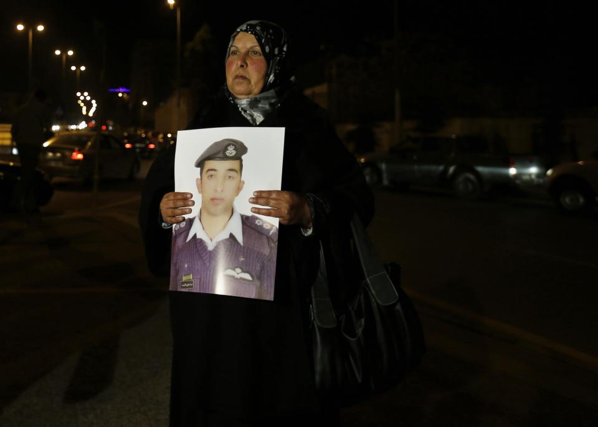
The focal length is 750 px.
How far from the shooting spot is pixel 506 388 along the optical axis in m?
4.44

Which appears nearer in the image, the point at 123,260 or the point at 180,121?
the point at 123,260

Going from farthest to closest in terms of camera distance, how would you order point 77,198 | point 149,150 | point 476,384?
1. point 149,150
2. point 77,198
3. point 476,384

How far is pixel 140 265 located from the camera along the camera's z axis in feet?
26.9

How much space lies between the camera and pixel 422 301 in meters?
6.63

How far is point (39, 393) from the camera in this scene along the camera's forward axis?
13.8 feet

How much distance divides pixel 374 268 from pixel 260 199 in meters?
0.46

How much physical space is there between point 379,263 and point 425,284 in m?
5.26

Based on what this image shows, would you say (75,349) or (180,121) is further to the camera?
(180,121)

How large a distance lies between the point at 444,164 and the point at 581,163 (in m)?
4.17

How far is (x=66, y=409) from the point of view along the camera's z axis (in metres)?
3.98

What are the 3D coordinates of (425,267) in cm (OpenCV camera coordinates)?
(142, 60, 845)

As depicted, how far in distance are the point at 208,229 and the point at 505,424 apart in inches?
95.5

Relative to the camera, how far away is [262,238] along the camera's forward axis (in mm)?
2076

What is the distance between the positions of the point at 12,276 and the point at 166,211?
19.0 ft

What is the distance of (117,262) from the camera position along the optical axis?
8445 mm

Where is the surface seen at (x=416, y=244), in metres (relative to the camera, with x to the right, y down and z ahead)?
(1.59, 0.42, 10.13)

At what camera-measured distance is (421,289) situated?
718 cm

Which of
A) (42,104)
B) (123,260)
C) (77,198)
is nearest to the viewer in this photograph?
(123,260)

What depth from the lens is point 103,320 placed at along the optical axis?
5.80 m

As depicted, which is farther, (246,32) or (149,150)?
(149,150)

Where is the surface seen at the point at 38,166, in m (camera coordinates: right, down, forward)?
(-6.61, -1.19, 19.05)

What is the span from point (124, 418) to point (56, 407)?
42 centimetres
